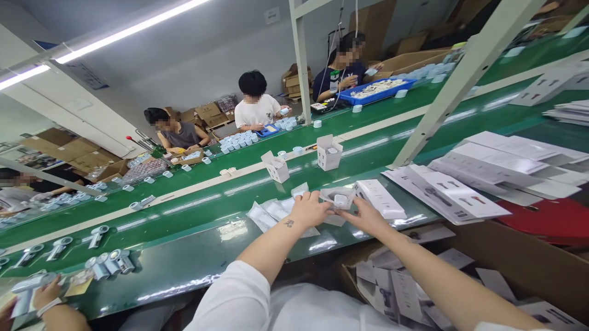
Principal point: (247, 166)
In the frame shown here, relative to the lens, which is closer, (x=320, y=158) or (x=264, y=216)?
(x=264, y=216)

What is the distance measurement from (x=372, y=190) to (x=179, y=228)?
957 millimetres

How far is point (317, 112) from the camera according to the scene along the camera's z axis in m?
1.24

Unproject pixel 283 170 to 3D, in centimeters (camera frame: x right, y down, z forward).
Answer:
(18.6, 2.6, 74.0)

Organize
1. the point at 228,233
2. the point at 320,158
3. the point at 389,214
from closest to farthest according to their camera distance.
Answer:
the point at 389,214 < the point at 228,233 < the point at 320,158

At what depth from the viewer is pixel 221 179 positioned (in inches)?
38.41

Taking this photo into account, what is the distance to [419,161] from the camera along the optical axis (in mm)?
671

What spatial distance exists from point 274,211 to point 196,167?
87.4cm

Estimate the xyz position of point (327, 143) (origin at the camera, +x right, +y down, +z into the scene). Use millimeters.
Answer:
(380, -148, 687)

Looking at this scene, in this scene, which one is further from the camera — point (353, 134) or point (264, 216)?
point (353, 134)

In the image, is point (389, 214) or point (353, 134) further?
point (353, 134)

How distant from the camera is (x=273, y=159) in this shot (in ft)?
2.36

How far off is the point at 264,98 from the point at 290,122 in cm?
35.8

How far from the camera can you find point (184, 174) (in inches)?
51.60

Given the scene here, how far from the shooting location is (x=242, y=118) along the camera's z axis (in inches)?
56.00

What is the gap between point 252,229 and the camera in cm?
63.4

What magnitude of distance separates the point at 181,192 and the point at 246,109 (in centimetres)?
108.3

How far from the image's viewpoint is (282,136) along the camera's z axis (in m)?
1.35

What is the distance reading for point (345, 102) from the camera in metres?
1.20

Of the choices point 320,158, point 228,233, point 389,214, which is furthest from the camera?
point 320,158

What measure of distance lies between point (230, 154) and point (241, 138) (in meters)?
0.21

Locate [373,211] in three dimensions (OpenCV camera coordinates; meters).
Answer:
(0.321, 0.151, 0.367)

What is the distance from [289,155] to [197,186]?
673 mm
